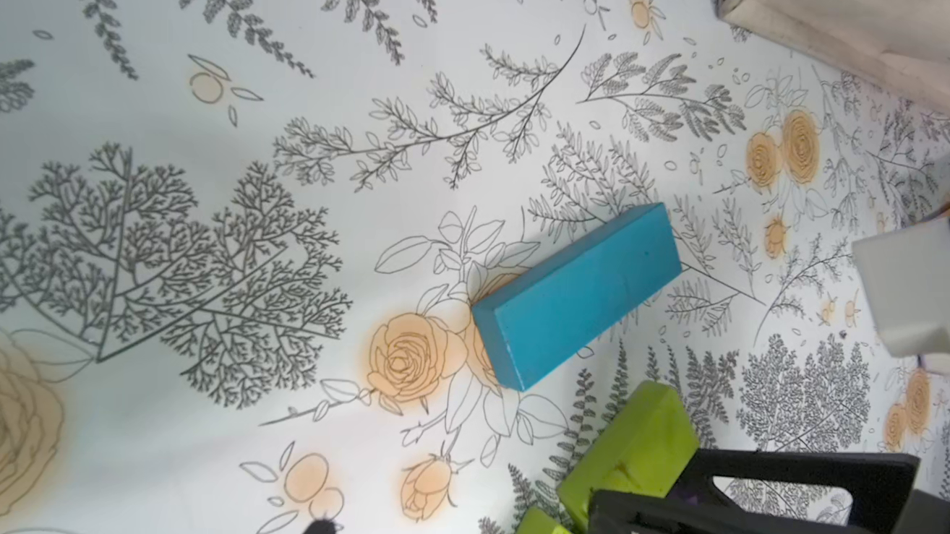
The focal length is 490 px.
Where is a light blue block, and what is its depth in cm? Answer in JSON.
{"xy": [593, 281], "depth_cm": 17.2}
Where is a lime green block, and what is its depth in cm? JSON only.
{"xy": [636, 459], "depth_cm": 18.2}
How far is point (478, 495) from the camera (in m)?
0.165
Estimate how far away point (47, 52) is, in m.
0.110
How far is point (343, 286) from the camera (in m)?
0.143
